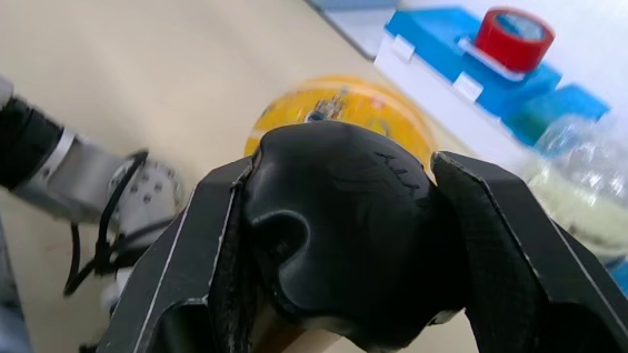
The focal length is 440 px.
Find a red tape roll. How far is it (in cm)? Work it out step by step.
Pixel: (514, 38)
Edges: (483, 20), (542, 55)
Apparent size = sqrt((542 - 483)^2 + (55 - 20)^2) = 69 px
True size ≈ 9.0 cm
Depth = focal length * true size / apparent size = 440 * 9.0 / 69 = 57.4 cm
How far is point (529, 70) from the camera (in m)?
0.587
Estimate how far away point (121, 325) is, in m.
0.056
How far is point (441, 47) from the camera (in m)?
0.580
